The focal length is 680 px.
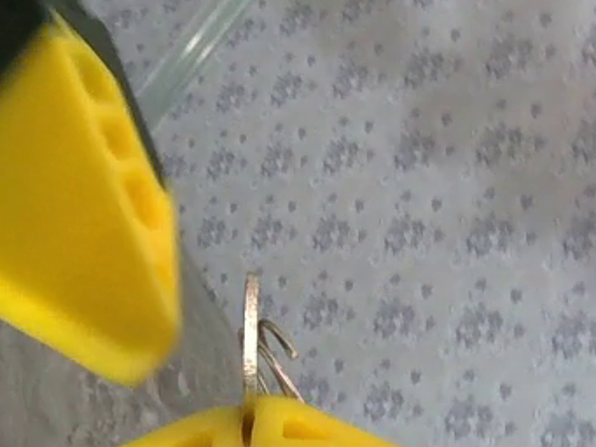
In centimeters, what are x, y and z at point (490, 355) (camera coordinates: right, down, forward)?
(17.8, 12.3, 66.8)

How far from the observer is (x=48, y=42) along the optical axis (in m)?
0.114

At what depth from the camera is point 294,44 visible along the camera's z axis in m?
0.816

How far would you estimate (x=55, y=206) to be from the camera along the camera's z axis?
11.8 centimetres

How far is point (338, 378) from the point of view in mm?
752

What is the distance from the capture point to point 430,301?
703 millimetres

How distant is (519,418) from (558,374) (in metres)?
0.054

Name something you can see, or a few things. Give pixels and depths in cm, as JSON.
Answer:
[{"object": "patterned wall", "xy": [511, 107], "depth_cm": 67.3}]

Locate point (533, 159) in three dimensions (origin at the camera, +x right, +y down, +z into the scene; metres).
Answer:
(0.219, -0.061, 0.658)

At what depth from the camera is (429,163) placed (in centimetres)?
71.4

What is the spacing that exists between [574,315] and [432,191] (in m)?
0.174

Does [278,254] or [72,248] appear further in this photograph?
[278,254]

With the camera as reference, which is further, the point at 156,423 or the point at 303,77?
the point at 303,77

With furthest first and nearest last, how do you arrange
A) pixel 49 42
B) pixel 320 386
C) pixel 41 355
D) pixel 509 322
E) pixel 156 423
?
pixel 320 386 > pixel 509 322 > pixel 156 423 > pixel 41 355 > pixel 49 42

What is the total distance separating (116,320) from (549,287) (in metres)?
0.586

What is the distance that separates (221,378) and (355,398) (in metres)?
0.143

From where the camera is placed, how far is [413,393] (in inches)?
27.74

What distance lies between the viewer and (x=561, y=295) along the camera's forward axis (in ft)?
2.091
